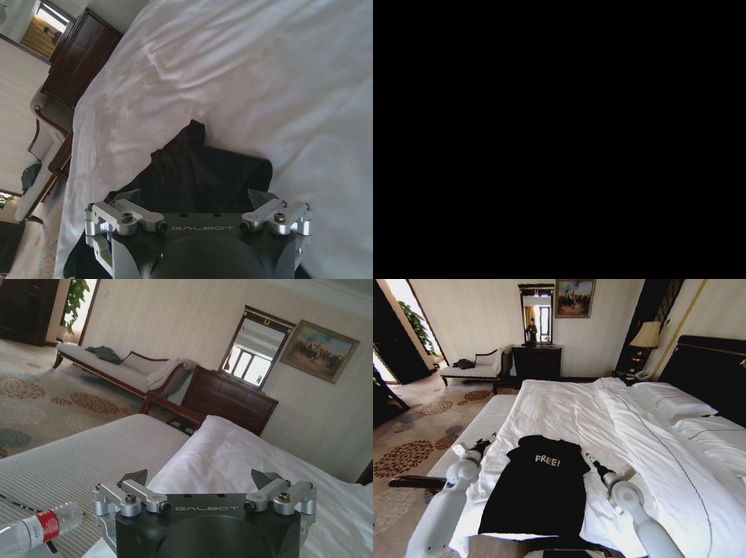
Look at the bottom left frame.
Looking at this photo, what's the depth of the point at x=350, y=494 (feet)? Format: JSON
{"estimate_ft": 4.0}

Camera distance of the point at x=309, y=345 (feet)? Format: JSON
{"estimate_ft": 10.1}

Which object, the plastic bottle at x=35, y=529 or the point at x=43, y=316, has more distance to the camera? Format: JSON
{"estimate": "point at x=43, y=316"}

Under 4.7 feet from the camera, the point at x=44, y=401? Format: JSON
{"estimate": false}

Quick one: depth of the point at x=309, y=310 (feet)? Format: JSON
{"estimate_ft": 9.9}

